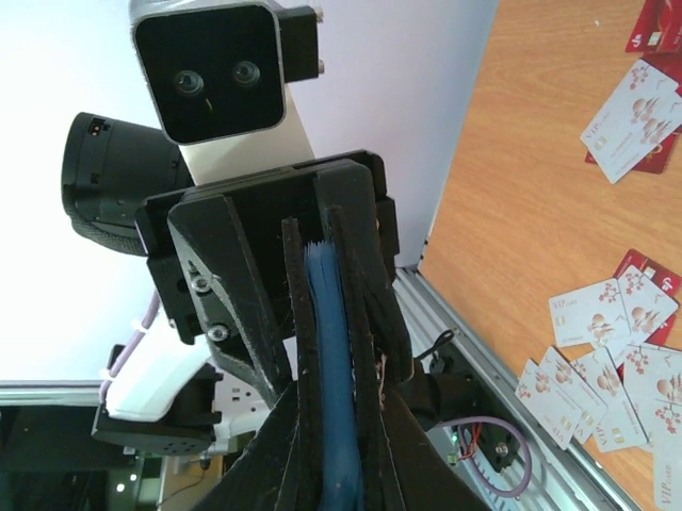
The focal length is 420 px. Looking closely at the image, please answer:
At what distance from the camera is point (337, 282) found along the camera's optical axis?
7.9 centimetres

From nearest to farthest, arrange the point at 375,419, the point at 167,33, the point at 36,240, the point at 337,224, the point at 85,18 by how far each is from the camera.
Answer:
the point at 375,419 < the point at 337,224 < the point at 167,33 < the point at 85,18 < the point at 36,240

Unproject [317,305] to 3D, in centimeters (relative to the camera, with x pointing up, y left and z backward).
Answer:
(-0.9, 0.4, -7.6)

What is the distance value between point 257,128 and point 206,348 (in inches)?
9.08

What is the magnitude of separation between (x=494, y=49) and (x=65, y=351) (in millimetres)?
863

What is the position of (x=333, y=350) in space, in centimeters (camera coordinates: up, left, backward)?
(-1.6, 0.1, -6.9)

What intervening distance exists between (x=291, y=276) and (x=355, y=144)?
64.6 cm

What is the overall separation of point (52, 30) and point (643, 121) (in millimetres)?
660

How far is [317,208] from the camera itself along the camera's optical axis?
15.6 cm

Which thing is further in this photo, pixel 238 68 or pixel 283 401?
pixel 238 68

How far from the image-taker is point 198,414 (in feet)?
1.469

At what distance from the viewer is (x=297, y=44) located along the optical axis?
0.469 feet

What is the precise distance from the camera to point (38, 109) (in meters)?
0.555

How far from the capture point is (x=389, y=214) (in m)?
0.179

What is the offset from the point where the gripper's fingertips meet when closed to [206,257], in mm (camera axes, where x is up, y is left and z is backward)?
(32, 40, -29)

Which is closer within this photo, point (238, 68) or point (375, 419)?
point (375, 419)

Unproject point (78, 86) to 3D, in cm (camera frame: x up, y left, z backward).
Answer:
(22.1, 34.6, -55.2)

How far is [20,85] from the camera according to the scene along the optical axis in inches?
21.18

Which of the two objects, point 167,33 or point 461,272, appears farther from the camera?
point 461,272

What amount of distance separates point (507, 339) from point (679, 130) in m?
0.284

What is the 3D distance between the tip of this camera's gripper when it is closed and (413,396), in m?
0.448

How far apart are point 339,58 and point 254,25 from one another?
55.6 cm

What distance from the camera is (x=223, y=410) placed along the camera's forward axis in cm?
45.9

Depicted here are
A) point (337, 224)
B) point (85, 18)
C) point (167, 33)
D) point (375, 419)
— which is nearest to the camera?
point (375, 419)

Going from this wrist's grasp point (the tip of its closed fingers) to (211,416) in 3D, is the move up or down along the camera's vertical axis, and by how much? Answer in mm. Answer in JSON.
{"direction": "down", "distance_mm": 144}

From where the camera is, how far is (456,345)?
608mm

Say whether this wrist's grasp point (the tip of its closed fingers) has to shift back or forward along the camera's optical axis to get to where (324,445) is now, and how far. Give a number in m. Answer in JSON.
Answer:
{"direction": "back", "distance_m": 0.035}
